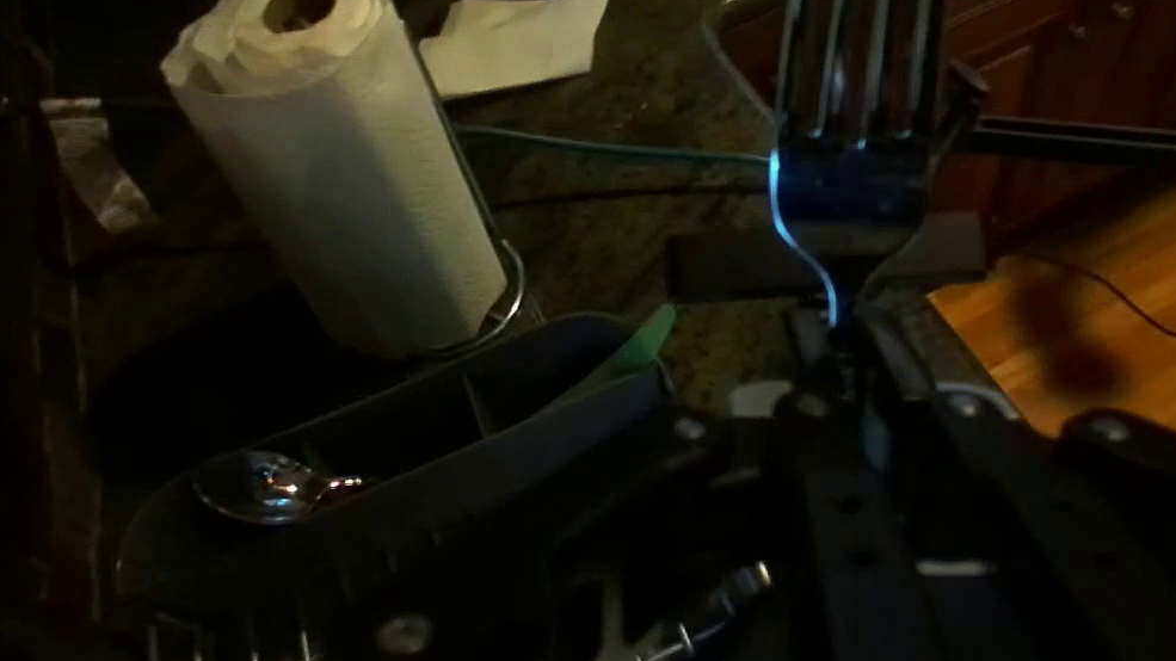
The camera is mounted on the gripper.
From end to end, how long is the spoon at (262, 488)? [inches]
3.0in
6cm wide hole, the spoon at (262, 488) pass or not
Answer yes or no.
Yes
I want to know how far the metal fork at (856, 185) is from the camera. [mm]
151mm
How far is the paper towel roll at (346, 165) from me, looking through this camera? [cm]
51.4cm
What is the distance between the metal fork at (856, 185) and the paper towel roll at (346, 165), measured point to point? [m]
0.430m
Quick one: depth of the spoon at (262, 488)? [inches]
18.0in
